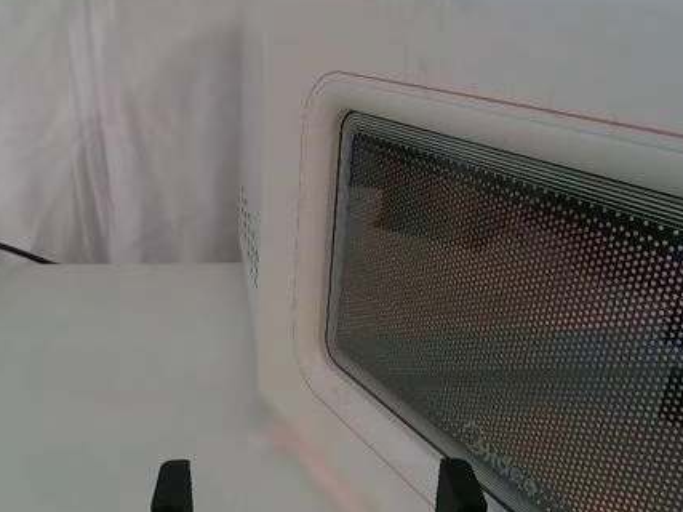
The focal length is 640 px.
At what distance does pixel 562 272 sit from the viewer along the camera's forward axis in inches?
8.00

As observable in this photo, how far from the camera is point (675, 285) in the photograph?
175mm

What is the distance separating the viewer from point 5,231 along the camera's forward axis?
634mm

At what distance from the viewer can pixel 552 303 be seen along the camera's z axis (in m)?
0.208

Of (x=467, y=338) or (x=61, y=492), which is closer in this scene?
(x=467, y=338)

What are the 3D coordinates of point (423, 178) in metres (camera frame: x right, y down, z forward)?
(0.031, -0.030, 0.248)

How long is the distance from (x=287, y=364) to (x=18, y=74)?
434 mm

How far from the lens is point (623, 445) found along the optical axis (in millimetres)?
193

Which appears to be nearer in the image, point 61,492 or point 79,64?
point 61,492

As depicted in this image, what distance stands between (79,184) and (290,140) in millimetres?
400

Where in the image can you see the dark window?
[562, 343]

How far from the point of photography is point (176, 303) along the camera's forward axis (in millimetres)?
535

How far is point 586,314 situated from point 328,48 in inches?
6.06

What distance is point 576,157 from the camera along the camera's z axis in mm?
188

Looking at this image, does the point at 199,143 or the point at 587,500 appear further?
the point at 199,143

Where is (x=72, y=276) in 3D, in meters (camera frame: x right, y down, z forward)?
(-0.251, 0.019, 0.570)

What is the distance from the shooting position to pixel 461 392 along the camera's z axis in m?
0.247

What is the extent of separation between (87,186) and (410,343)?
1.582ft
